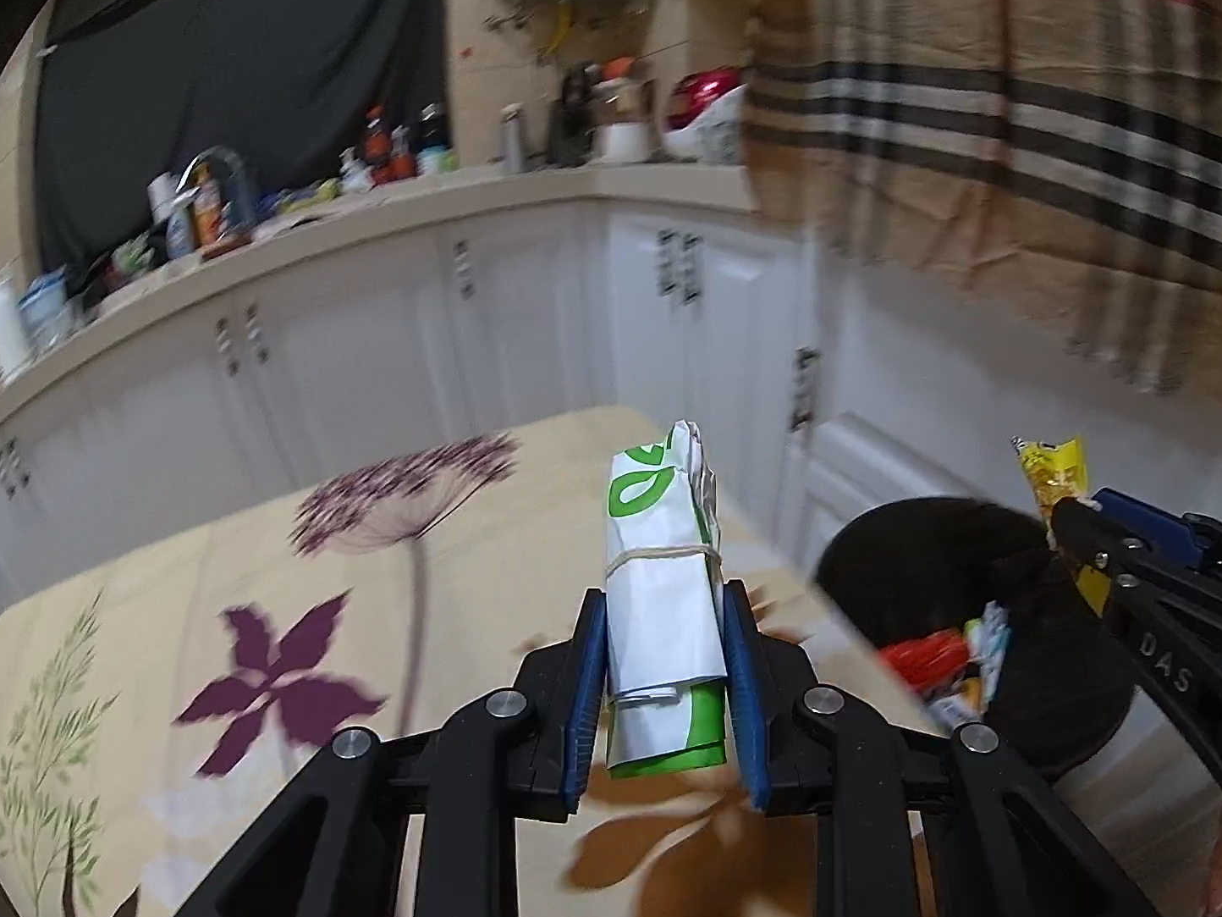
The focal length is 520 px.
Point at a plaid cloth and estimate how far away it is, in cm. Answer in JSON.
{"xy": [968, 107], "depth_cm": 29.0}
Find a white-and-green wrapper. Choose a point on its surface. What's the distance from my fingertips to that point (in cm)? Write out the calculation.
Where the fingertips would meet: at (662, 611), depth ~ 13.1 cm
White-and-green wrapper: at (667, 669), depth ~ 9.8 cm
Forward = object depth - fingertip depth = 9.8 - 13.1 = -3.3 cm
Right of the fingertips ~ 0.1 cm
Down from the fingertips ~ 0.3 cm
Straight-line distance = sqrt(forward**2 + right**2 + down**2) = sqrt((-3.3)**2 + 0.1**2 + 0.3**2) = 3.3 cm
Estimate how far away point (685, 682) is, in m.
0.097
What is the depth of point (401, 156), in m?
1.185
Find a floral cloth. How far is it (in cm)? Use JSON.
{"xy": [690, 894], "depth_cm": 13.3}
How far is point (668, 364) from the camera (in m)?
1.007
